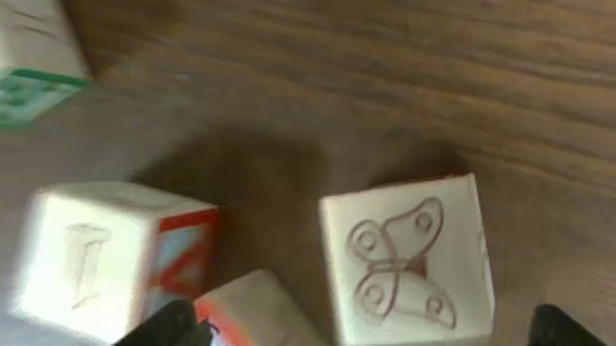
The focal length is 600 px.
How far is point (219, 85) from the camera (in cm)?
16.0
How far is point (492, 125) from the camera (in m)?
0.14
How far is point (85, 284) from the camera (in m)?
0.13
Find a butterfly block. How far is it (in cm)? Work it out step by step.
Location: (404, 229)
Edges: (330, 279), (486, 255)
Size in pixels = √((486 − 330)² + (279 − 255)²) = 158 px
Actual size ≈ 3.1 cm
Distance = focal length × actual size / size in pixels = 600 × 3.1 / 158 = 11.8 cm
